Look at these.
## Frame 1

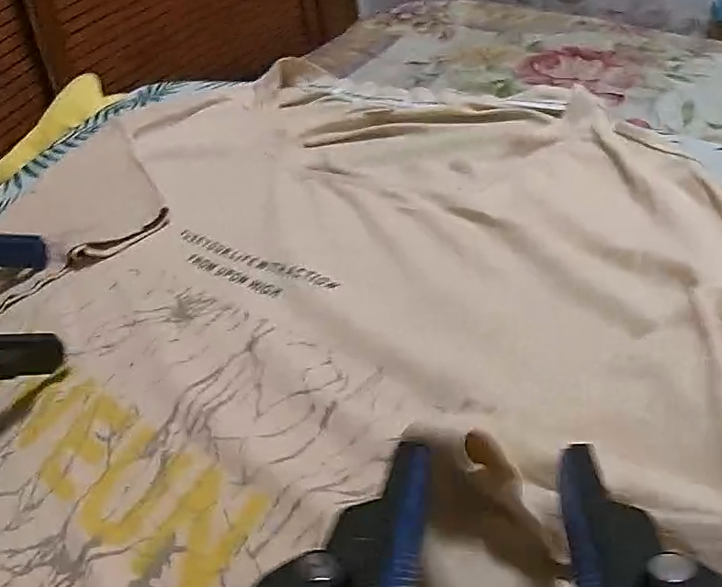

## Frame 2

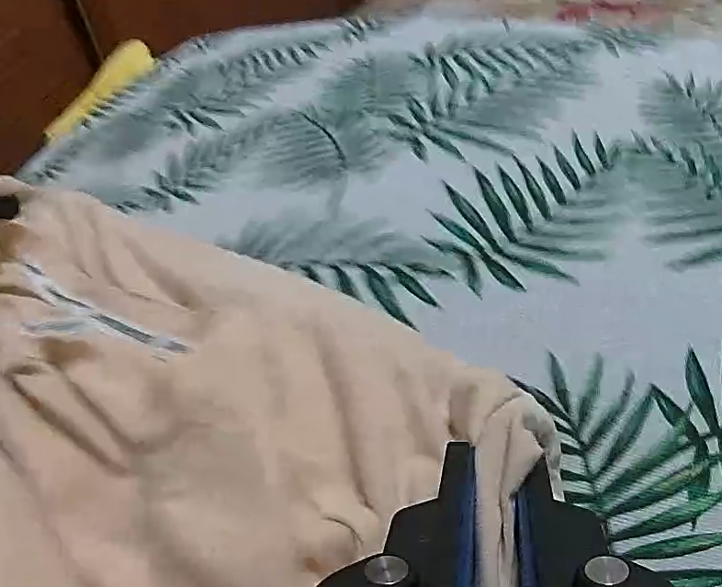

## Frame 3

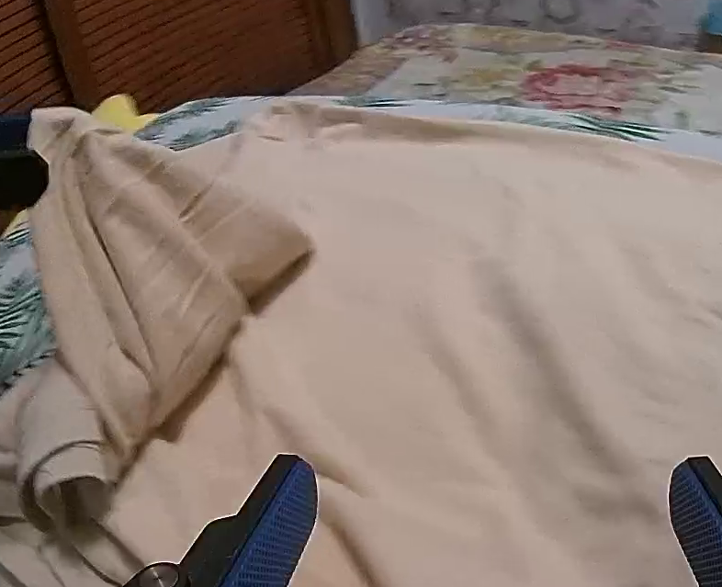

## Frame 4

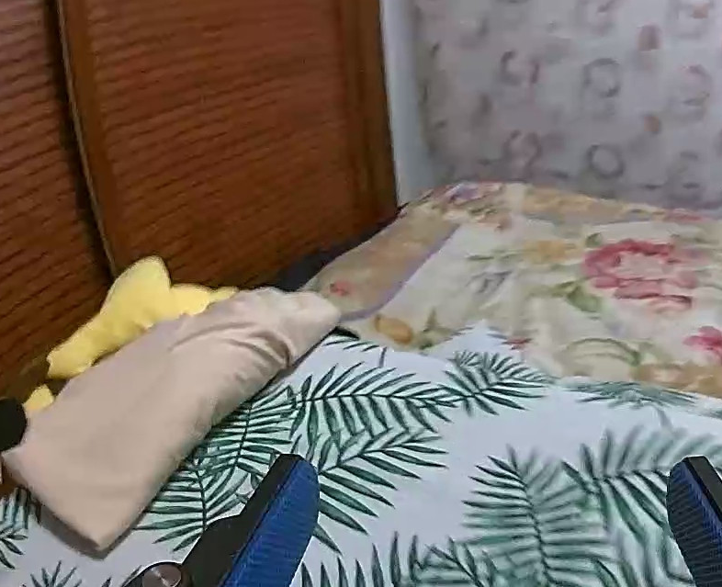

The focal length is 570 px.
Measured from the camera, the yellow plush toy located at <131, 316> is 67.4 centimeters away.
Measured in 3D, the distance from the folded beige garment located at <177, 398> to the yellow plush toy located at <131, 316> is 36.3 centimeters.
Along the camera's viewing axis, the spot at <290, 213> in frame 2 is 31.7 centimeters out.
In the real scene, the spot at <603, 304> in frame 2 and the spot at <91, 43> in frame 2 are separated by 105.0 centimeters, point to point.
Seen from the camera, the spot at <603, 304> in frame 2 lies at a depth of 21.2 centimeters.
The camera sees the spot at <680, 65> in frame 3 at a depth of 117.1 centimeters.
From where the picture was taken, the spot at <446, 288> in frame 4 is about 104.8 centimeters away.
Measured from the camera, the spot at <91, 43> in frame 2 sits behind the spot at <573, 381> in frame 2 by 72.2 centimeters.
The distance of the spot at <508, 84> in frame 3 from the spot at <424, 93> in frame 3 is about 19.4 centimeters.
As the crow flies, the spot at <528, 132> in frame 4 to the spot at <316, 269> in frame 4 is 123.8 centimeters.
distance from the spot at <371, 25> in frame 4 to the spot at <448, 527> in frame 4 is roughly 130.0 centimeters
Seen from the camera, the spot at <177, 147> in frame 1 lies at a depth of 41.0 centimeters.
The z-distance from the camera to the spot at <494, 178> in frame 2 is 28.8 centimeters.
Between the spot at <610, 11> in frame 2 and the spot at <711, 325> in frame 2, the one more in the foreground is the spot at <711, 325> in frame 2.
